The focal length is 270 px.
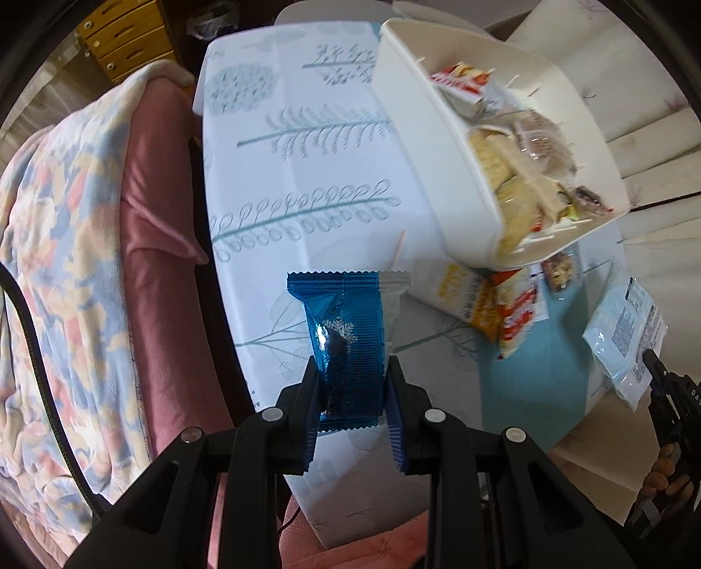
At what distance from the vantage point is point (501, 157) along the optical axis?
21.6cm

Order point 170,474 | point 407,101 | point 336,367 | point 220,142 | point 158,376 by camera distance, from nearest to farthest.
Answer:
point 170,474, point 336,367, point 407,101, point 220,142, point 158,376

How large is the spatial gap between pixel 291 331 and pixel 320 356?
0.111 m

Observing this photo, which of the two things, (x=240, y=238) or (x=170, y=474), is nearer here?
(x=170, y=474)

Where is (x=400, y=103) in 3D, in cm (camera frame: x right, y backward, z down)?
(4.5, -19.0, -17.0)

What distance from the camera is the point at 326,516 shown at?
8.21 inches

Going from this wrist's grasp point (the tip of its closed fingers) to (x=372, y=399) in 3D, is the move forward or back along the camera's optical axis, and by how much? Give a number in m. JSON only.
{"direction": "back", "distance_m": 0.026}

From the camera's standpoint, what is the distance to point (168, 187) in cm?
36.6

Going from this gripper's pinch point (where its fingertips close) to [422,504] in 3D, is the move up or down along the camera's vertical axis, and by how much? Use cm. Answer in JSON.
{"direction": "down", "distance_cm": 19.6}

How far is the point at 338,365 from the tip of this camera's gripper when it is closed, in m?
0.029

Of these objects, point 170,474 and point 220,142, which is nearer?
point 170,474

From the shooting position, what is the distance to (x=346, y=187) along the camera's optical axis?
219 mm

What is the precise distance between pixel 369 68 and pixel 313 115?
4.19 inches

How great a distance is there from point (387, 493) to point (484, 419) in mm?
127

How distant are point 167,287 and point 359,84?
1.305 ft

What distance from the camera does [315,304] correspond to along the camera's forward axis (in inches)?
4.12

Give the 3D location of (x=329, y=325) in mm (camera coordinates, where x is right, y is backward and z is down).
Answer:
(-8, -103, 11)

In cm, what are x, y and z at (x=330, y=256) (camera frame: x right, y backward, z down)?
(-1.5, -21.6, -3.3)

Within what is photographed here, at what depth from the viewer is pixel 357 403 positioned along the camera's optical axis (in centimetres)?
10.5

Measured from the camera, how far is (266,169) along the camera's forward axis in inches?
8.17

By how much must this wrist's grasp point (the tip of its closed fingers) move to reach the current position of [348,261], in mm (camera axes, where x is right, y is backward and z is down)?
(0, -88, -64)

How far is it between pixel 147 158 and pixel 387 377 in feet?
1.621

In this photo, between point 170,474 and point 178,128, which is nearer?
point 170,474

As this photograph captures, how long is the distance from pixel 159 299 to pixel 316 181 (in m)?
0.314

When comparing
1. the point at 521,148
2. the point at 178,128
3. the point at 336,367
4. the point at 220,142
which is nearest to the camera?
the point at 336,367

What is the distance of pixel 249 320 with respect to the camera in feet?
0.669

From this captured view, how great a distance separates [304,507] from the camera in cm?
20.6
